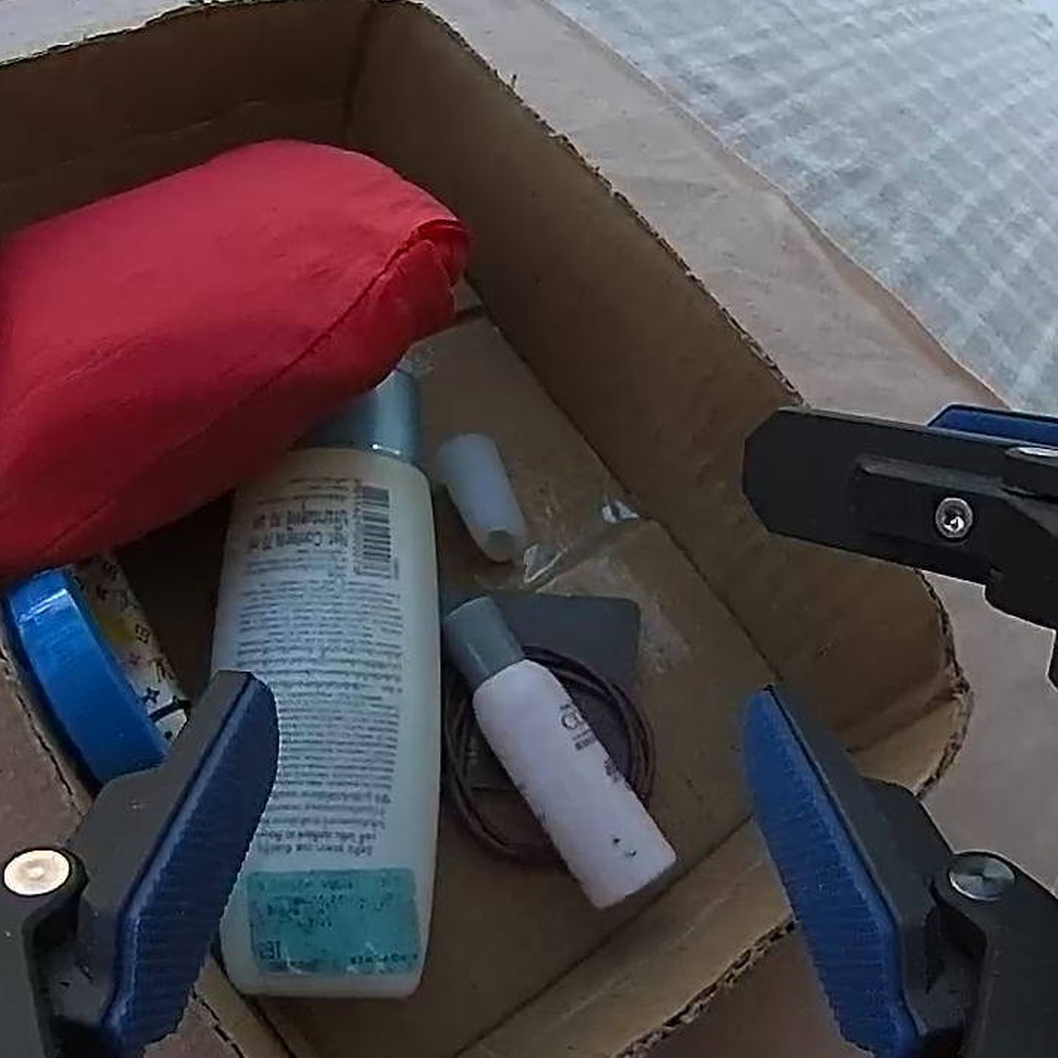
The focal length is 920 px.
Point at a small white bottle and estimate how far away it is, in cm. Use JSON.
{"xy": [534, 724], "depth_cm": 18.2}
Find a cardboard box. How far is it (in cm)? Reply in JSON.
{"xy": [618, 388], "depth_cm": 24.3}
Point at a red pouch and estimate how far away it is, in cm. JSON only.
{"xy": [145, 348], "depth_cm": 16.0}
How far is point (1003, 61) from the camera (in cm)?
59.6
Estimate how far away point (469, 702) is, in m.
0.193
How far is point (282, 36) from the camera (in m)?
0.244
